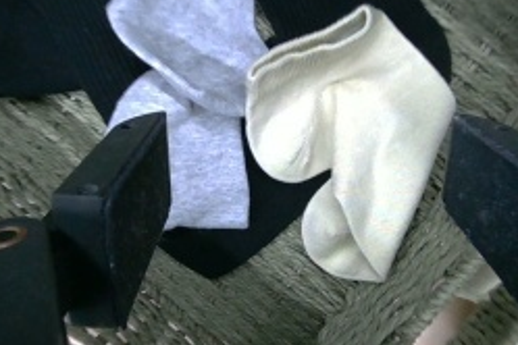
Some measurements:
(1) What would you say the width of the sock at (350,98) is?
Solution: 8.2 cm.
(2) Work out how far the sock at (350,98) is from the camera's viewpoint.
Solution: 21.8 cm.
